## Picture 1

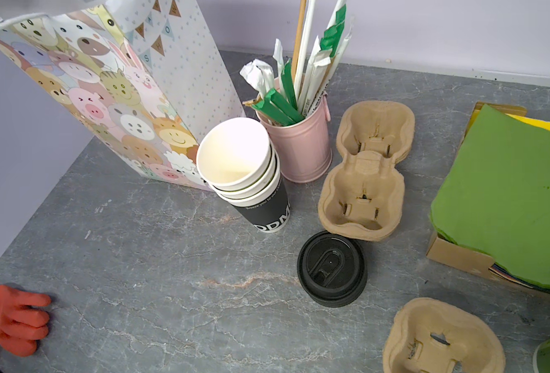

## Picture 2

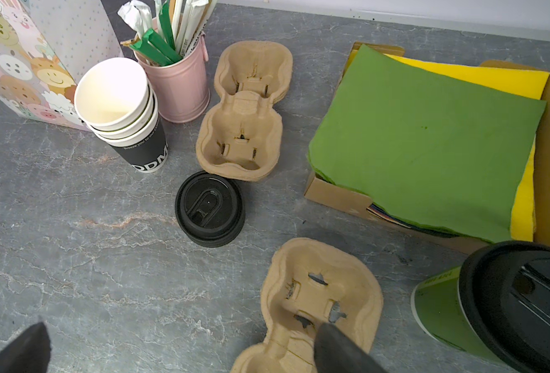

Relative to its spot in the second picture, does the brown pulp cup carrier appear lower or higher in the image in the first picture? lower
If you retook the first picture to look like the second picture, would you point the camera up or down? down
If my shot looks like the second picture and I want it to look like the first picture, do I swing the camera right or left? left
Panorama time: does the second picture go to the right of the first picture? yes
